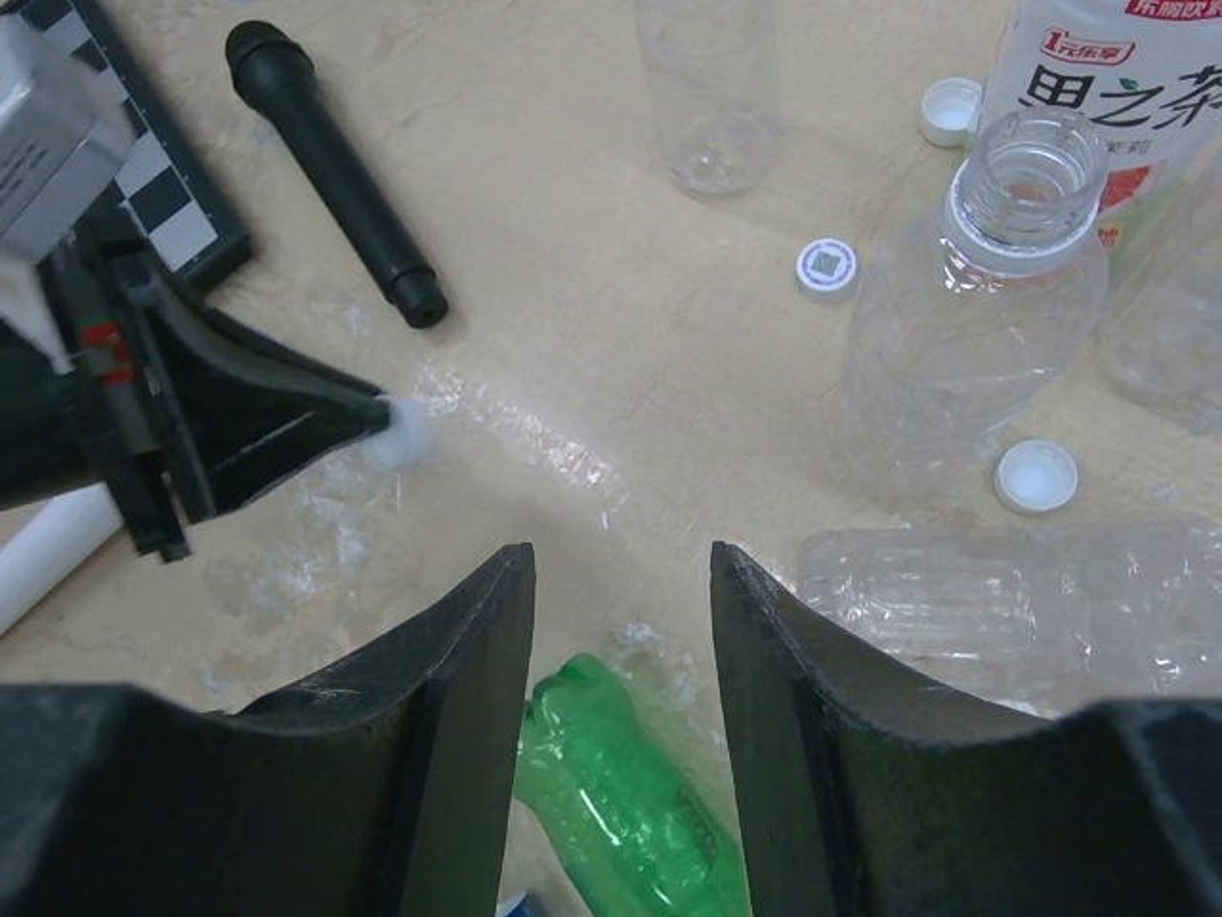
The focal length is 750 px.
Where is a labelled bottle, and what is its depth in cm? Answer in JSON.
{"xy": [642, 849], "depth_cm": 28.5}
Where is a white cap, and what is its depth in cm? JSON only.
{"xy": [1037, 472], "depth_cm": 32.4}
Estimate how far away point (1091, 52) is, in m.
0.224
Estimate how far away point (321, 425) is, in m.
0.294
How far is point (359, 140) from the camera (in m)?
0.466
